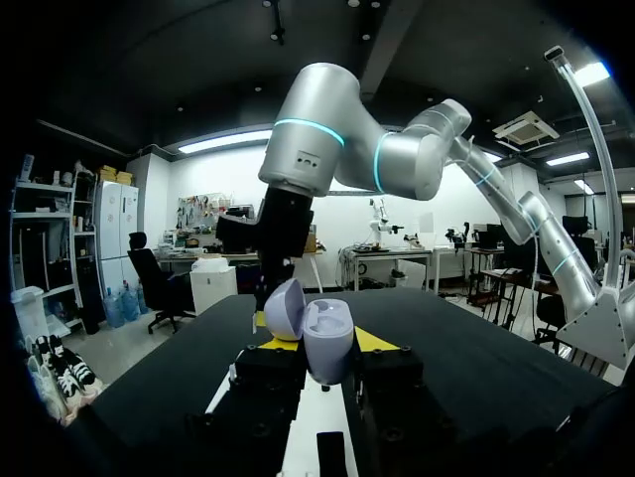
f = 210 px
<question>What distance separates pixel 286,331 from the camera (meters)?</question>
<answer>0.09</answer>
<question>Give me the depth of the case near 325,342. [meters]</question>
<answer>0.08</answer>
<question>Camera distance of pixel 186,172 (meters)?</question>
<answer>2.91</answer>
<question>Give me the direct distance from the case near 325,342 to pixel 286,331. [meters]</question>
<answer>0.02</answer>
